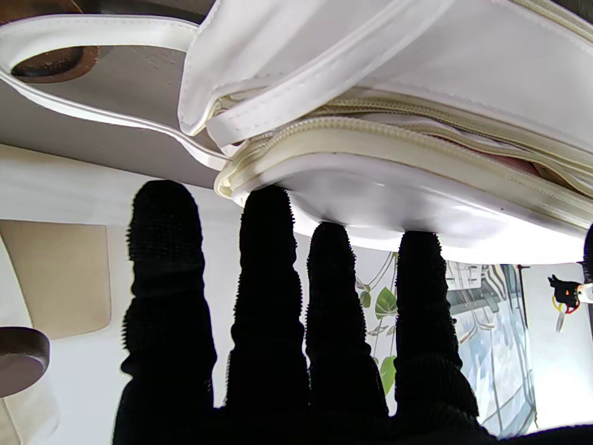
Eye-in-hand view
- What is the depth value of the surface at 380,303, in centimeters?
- 94.8 centimeters
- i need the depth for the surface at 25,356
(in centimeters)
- 18.1 centimeters
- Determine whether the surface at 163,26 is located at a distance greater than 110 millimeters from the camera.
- Yes
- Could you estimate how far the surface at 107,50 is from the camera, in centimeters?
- 19.4 centimeters
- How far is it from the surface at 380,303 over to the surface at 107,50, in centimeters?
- 89.2 centimeters
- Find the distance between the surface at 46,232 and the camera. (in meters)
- 0.363 meters
